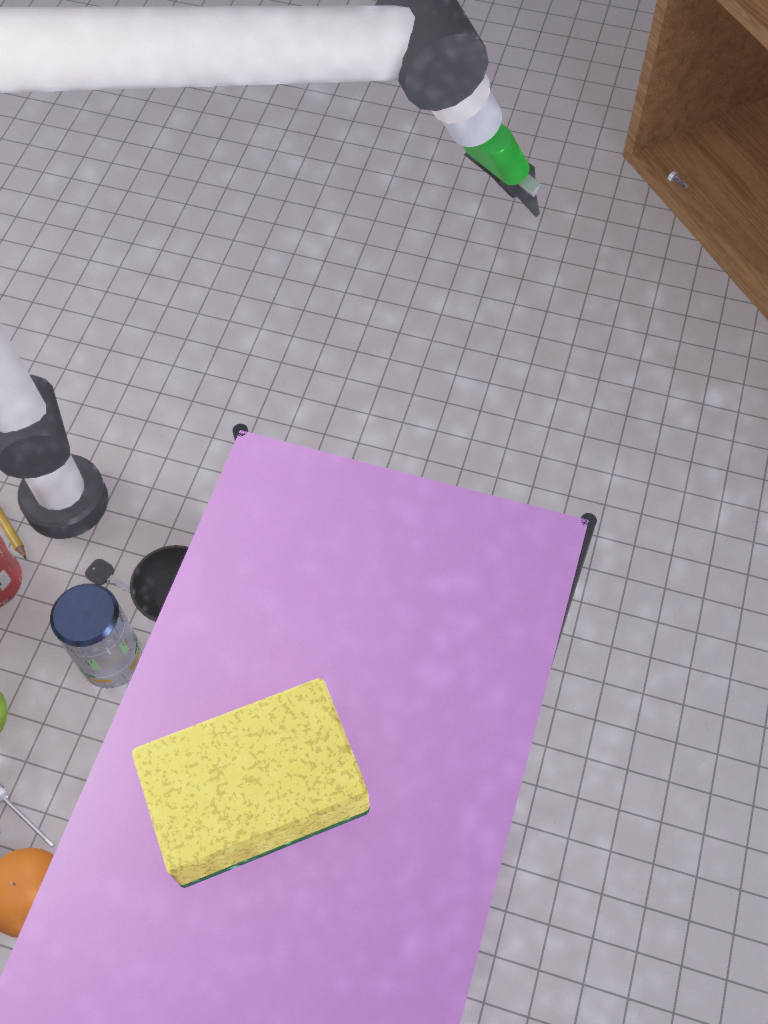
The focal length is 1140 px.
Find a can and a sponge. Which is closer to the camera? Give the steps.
Can: pixel (96, 635), depth ≈ 107.7 cm
Sponge: pixel (250, 782), depth ≈ 52.3 cm
Compare the depths: 52.3 < 107.7
Answer: sponge
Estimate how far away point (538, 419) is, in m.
1.331
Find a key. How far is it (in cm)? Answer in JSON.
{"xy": [104, 574], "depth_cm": 124.1}
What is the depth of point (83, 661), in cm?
111.2
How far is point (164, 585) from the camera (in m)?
1.232
